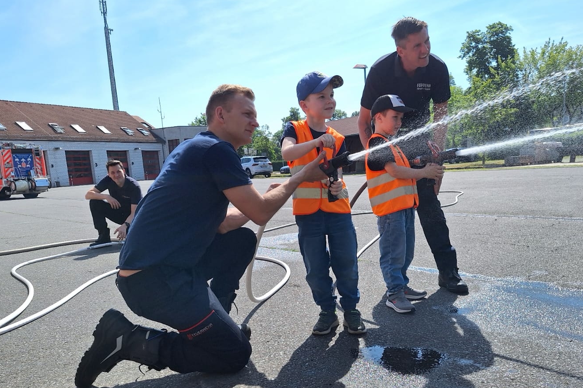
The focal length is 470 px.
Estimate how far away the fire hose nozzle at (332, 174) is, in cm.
282.6
